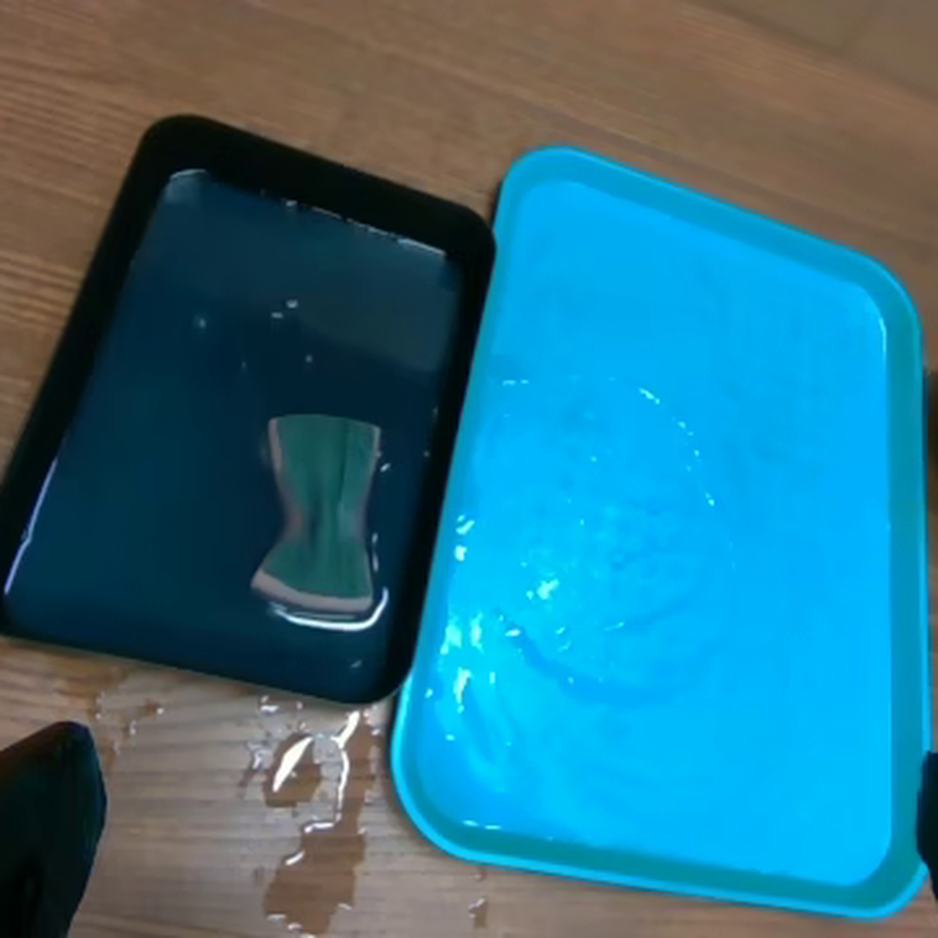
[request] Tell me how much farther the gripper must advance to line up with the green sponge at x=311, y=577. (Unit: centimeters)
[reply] 25.4 cm.
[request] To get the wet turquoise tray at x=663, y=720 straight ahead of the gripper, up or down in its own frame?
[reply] Down.
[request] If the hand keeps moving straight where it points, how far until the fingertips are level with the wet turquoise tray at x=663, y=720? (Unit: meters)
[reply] 0.269 m.
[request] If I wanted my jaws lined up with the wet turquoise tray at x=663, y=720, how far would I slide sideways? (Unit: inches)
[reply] Right: 3.1 in.
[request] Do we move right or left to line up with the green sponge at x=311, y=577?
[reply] Left.
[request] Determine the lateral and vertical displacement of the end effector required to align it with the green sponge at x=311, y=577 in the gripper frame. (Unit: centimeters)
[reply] Left: 9.2 cm, down: 14.1 cm.
